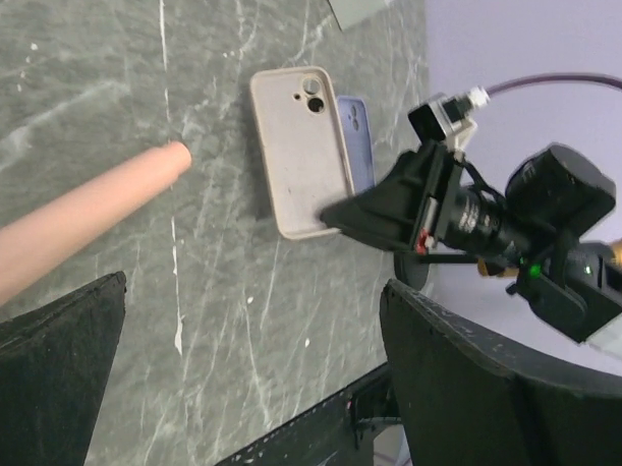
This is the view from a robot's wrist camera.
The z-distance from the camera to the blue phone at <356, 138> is 58.3 centimeters.
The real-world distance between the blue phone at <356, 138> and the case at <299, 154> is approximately 21.0 centimeters.
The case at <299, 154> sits 39.2 centimeters from the camera.
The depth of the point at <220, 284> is 38.1 centimeters.
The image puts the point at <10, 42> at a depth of 24.5 centimeters.
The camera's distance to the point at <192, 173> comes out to 35.8 centimeters.
